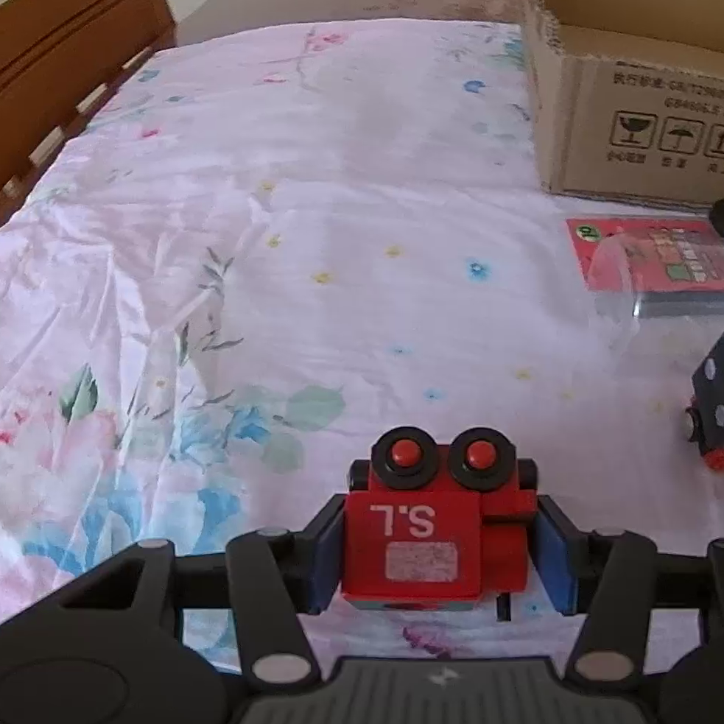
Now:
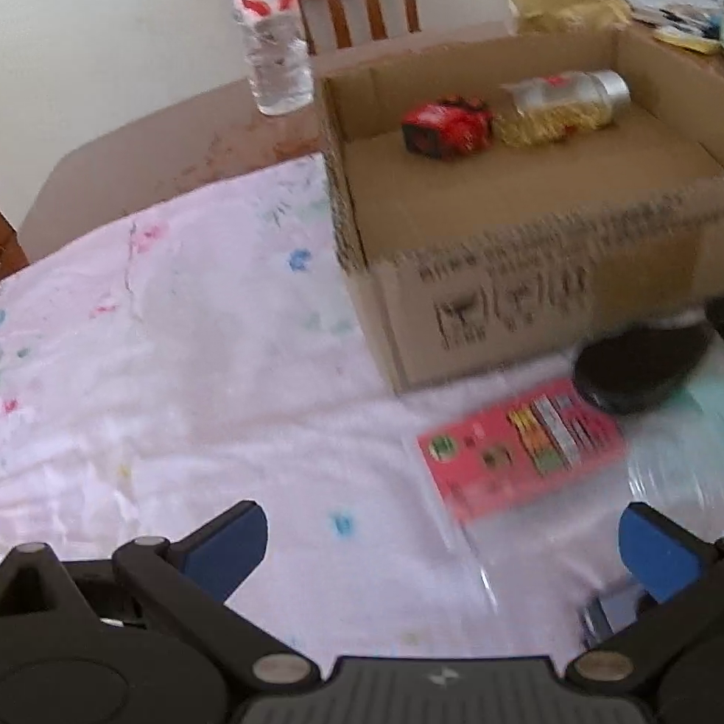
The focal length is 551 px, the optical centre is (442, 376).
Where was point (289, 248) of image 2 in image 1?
[465, 77]
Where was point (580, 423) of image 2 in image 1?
[708, 256]
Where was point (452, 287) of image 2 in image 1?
[634, 102]
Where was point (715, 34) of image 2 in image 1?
out of view
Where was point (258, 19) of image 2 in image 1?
out of view
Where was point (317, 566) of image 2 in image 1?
[444, 293]
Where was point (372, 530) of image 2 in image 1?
[505, 280]
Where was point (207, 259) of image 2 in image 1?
[385, 65]
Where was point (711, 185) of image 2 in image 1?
out of view
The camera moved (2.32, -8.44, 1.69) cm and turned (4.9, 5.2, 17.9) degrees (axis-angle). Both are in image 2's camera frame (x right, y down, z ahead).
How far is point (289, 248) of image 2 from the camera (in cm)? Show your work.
Same point in image 1: (465, 77)
Lens distortion: too large to triangulate
Estimated depth ~ 33.0 cm
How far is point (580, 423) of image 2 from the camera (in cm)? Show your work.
Same point in image 1: (708, 256)
Lens distortion: too large to triangulate
Estimated depth ~ 21.9 cm
